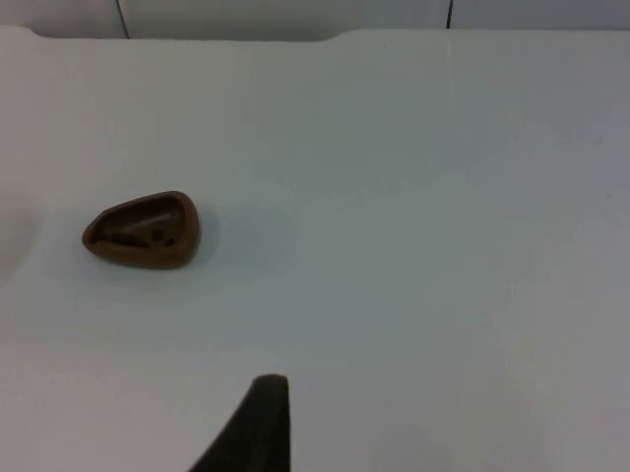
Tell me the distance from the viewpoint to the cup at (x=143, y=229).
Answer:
508 mm
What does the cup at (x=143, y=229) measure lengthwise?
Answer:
96 mm
